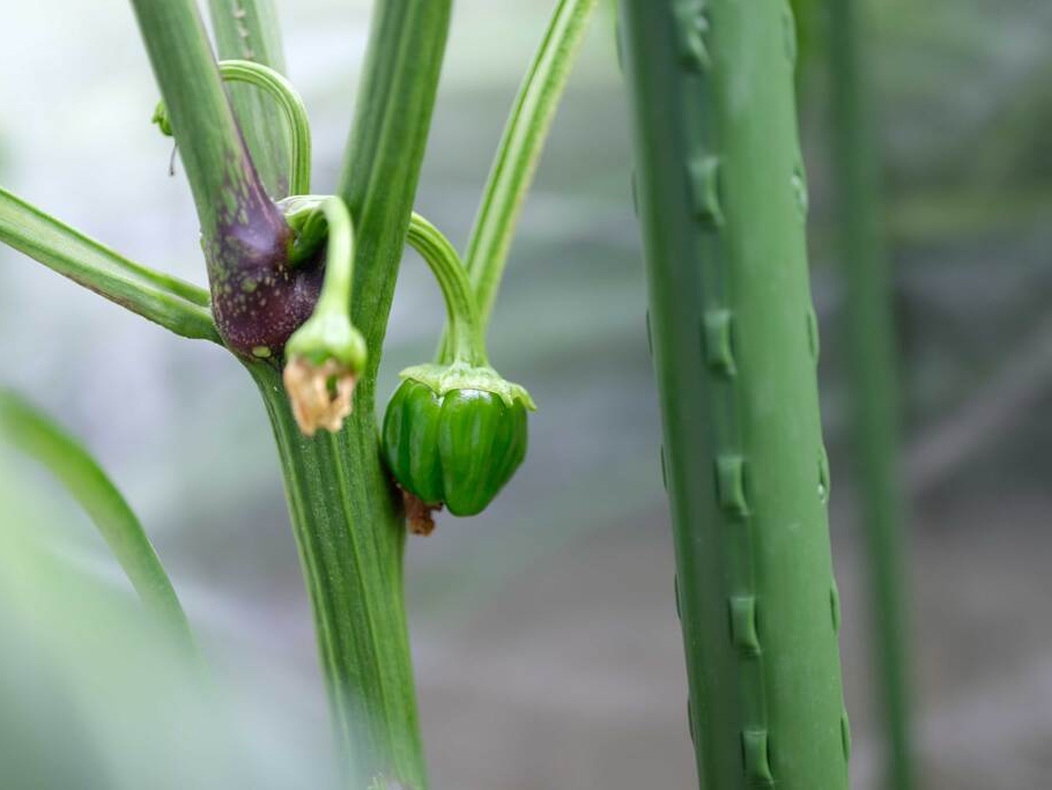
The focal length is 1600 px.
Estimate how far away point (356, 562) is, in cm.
15.9
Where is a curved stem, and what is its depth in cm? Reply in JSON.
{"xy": [451, 290], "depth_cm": 16.9}
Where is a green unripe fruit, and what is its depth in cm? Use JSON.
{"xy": [456, 436], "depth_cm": 16.5}
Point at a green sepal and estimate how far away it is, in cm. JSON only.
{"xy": [468, 382], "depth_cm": 16.9}
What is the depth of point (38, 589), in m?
0.116
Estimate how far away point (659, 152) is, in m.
0.137
